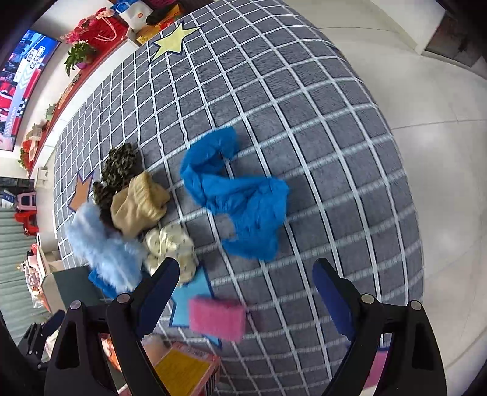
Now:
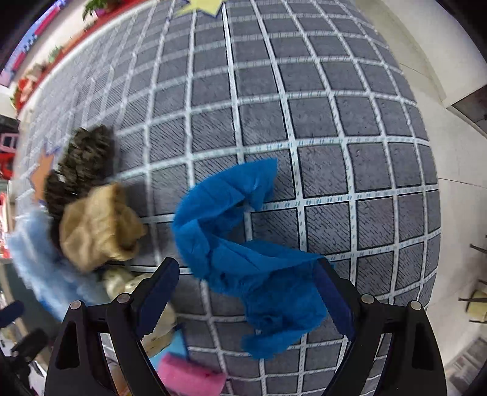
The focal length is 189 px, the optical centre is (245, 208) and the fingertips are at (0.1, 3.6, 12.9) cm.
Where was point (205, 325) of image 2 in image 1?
[218, 253]
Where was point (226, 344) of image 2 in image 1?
[236, 267]
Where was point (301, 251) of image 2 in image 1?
[267, 176]
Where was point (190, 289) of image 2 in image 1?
[203, 227]
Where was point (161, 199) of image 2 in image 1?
[176, 173]
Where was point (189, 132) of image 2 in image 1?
[184, 130]
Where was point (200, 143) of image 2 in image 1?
[192, 134]
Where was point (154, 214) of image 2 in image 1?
[173, 183]
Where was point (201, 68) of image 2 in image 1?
[181, 92]
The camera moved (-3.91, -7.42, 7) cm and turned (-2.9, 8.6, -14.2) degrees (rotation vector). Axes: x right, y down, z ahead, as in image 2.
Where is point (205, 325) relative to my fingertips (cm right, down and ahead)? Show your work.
Match in image 1: (218, 253)
Lens distortion: too large to triangulate
Depth ≈ 14.1 cm
Right of the camera ≈ -3.6 cm
Down from the camera ≈ 10.4 cm
From the fingertips = (right, down, depth) - fingertips = (-3.6, 10.4, 14.1) - (0.1, 3.6, 12.9) = (-3.7, 6.8, 1.2) cm
Between the fingers? no
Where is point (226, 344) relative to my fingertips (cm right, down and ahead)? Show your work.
Match in image 1: (236, 267)
Lens distortion: too large to triangulate
Depth ≈ 13.9 cm
Right of the camera ≈ -1.8 cm
Down from the camera ≈ 12.4 cm
From the fingertips = (right, down, depth) - fingertips = (-1.8, 12.4, 13.9) - (0.1, 3.6, 12.9) = (-1.9, 8.8, 1.0) cm
Between the fingers? no
